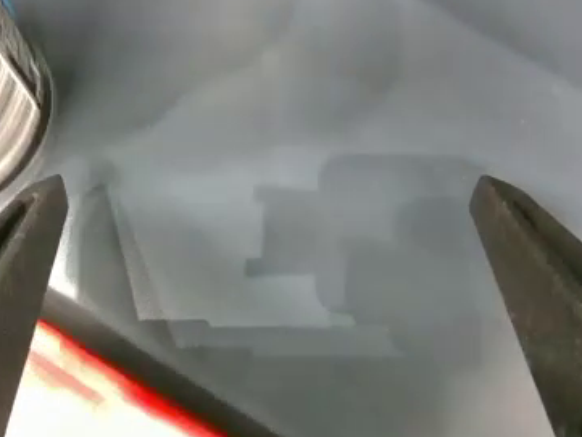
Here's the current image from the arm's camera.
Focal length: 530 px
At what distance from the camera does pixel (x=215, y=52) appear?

0.162 meters

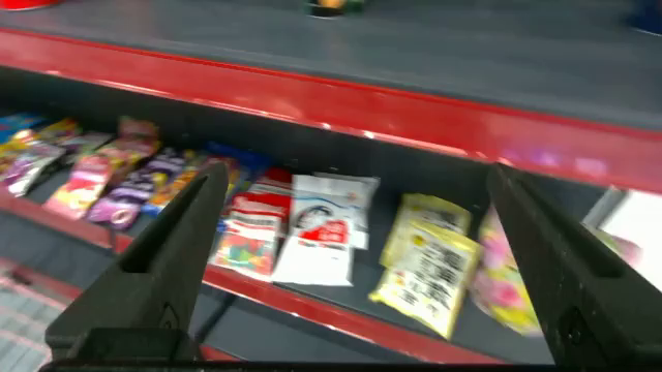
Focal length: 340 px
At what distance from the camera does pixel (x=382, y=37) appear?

0.333 meters

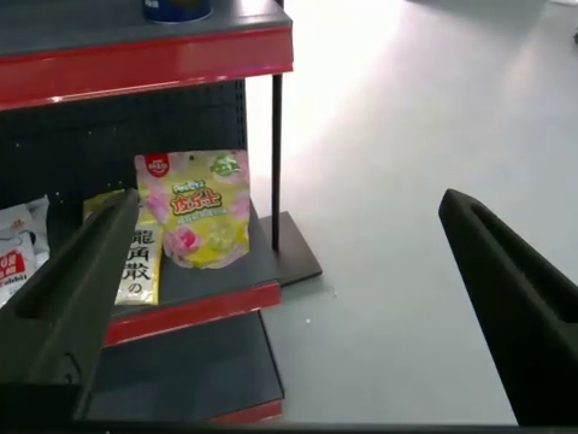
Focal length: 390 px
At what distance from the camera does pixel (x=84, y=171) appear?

0.734 meters

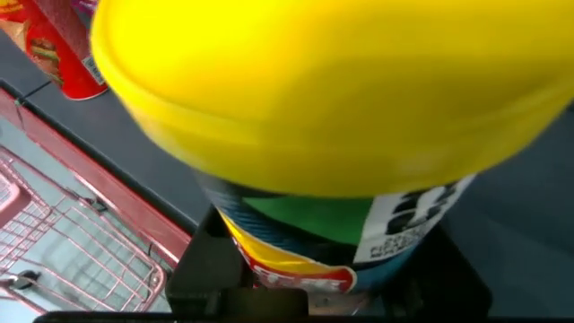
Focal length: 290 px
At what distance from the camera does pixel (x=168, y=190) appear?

0.254 meters

